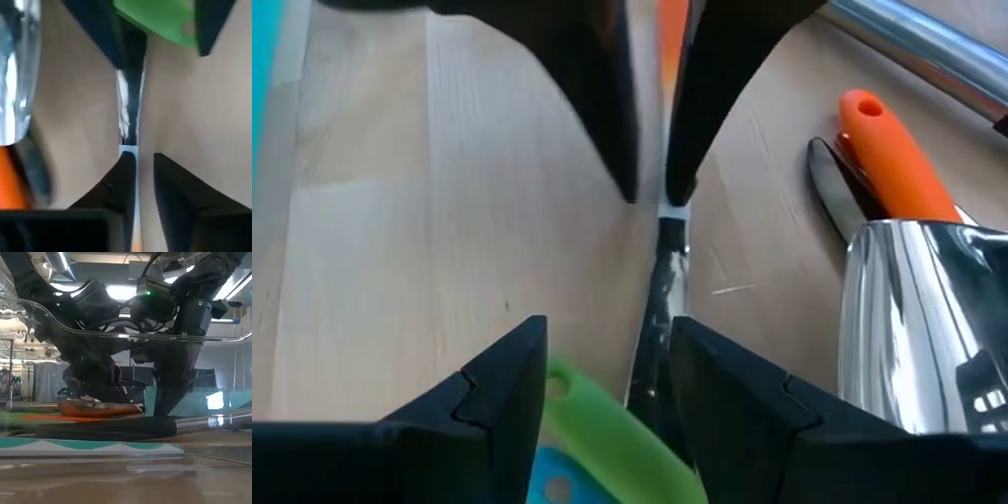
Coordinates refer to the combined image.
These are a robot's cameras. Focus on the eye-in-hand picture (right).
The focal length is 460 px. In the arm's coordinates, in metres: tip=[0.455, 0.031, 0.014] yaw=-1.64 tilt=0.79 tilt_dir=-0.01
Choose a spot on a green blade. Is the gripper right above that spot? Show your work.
Green blade: pixel (604, 426)
Where the gripper would land: (606, 354)
Gap right in the image: about -0.002 m
Gap up in the image: about -0.020 m
Image right, in the arm's axes = (cos(yaw), sin(yaw)) = (cos(-1.64), sin(-1.64)) = (-0.069, -0.998)
Image up, in the arm's axes = (-sin(yaw), cos(yaw)) = (0.998, -0.069)
Move = gap right * image right + gap up * image up = -0.002 * (-0.069, -0.998) + (-0.020) * (0.998, -0.069) = (-0.020, 0.003) m
Goal = tip + move = (0.455, 0.031) + (-0.020, 0.003) = (0.435, 0.034) m
Distance to move = sqrt((-0.020)^2 + 0.003^2) = 0.02022 m
Lined up (within 0.02 m)? 0.02022 >= 0.02, so no
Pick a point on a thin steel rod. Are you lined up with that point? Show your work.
Thin steel rod: pixel (658, 300)
Where the gripper would land: (606, 354)
Gap right in the image: about 0.015 m
Gap up in the image: about 0.014 m
Image right, in the arm's axes = (cos(yaw), sin(yaw)) = (cos(-1.64), sin(-1.64)) = (-0.069, -0.998)
Image up, in the arm's axes = (-sin(yaw), cos(yaw)) = (0.998, -0.069)
Move = gap right * image right + gap up * image up = 0.015 * (-0.069, -0.998) + 0.014 * (0.998, -0.069) = (0.013, -0.016) m
Goal = tip + move = (0.455, 0.031) + (0.013, -0.016) = (0.468, 0.015) m
Distance to move = sqrt(0.013^2 + (-0.016)^2) = 0.021 m
Lined up (within 0.02 m)? 0.021 >= 0.02, so no
